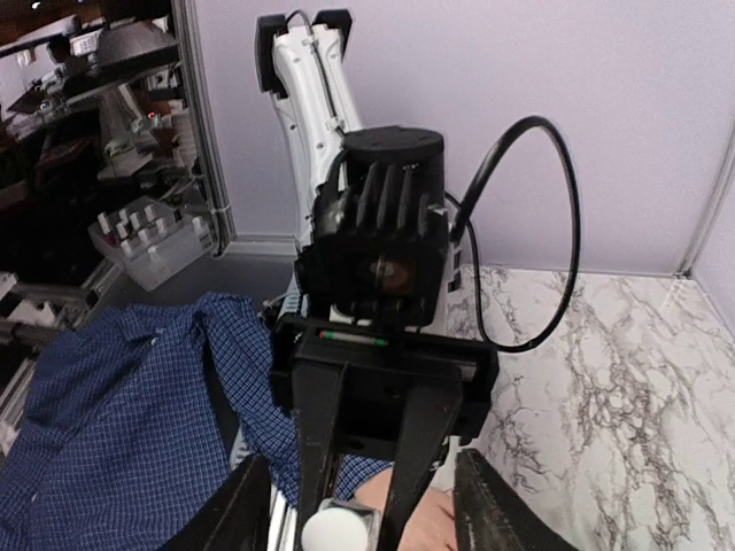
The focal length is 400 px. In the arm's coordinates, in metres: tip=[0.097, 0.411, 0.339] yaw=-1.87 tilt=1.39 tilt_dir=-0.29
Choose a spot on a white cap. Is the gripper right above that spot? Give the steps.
White cap: at (335, 528)
Spot straight below the gripper: (363, 513)
Offset right in the image ≈ -0.009 m
Offset up in the image ≈ -0.005 m
Image right, in the arm's axes = (cos(yaw), sin(yaw)) = (cos(-1.87), sin(-1.87)) = (-0.295, -0.956)
Image up, in the arm's axes = (-sin(yaw), cos(yaw)) = (0.956, -0.295)
Move = offset right · image right + offset up · image up = -0.009 · (-0.295, -0.956) + (-0.005) · (0.956, -0.295) = (-0.002, 0.010) m
Target = tip + move = (0.097, 0.411) + (-0.002, 0.010) = (0.095, 0.421) m
Length of the move = √((-0.002)² + 0.010²) = 0.010 m
Lined up (within 0.02 m)? 0.010 < 0.02, so yes
